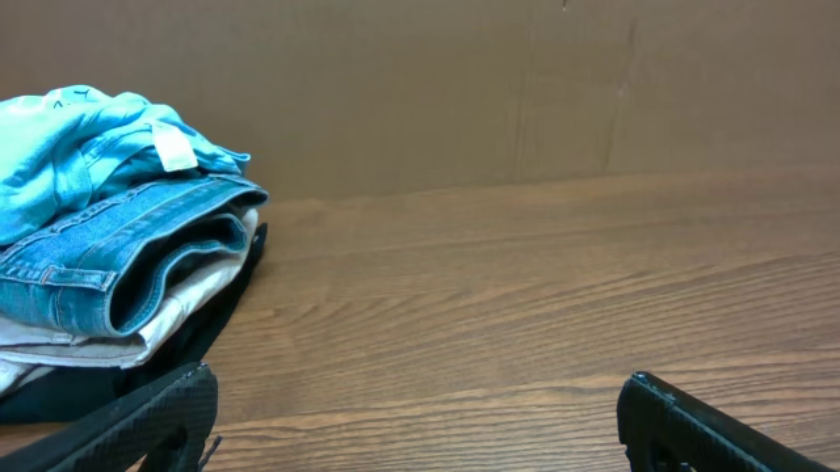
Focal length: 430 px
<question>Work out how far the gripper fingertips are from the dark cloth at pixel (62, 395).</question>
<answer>31.1 centimetres</answer>
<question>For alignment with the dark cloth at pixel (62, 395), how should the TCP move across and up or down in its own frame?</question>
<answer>left 23.9 centimetres, down 14.7 centimetres</answer>
